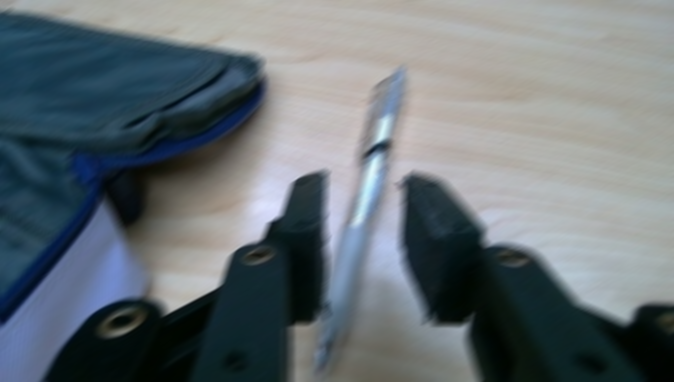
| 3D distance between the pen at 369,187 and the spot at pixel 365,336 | 5.7 cm |
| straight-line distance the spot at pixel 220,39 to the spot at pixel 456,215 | 19.2 cm |
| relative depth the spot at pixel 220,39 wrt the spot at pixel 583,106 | 4.0 cm |
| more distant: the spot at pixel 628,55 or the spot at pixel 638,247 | the spot at pixel 628,55 |
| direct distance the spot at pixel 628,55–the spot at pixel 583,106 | 5.2 cm |
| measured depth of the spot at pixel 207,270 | 13.6 cm |
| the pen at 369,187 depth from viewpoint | 14.2 cm |
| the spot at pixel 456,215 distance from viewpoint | 7.8 cm |
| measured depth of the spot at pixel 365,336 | 12.1 cm |
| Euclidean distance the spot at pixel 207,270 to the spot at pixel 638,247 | 16.8 cm |
